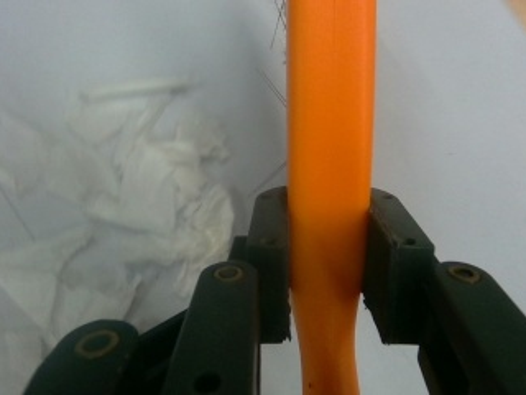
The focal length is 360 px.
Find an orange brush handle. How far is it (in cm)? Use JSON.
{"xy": [329, 23], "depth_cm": 8.2}
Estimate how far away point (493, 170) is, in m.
0.206
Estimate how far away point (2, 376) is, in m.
0.142
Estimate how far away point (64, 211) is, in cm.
15.5
